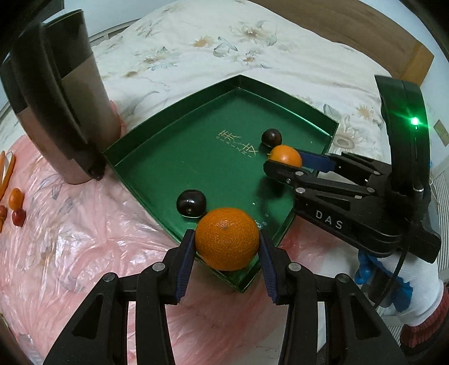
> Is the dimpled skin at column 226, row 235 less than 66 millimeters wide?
yes
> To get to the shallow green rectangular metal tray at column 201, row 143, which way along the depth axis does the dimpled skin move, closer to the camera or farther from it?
farther
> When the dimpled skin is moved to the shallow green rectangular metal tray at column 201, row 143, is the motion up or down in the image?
up
